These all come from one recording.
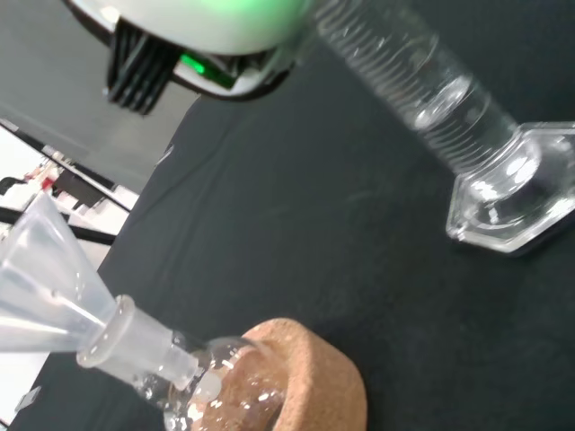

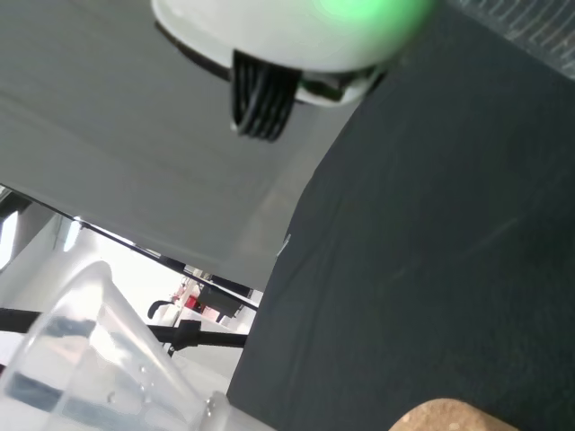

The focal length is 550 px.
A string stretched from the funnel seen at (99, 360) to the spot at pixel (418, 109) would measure 41 centimetres.
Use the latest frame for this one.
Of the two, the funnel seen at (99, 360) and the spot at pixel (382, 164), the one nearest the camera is the funnel seen at (99, 360).
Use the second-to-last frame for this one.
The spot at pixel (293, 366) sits 20 centimetres from the camera.
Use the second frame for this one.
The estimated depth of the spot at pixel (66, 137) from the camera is 195 centimetres.
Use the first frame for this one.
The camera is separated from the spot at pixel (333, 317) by 25 centimetres.
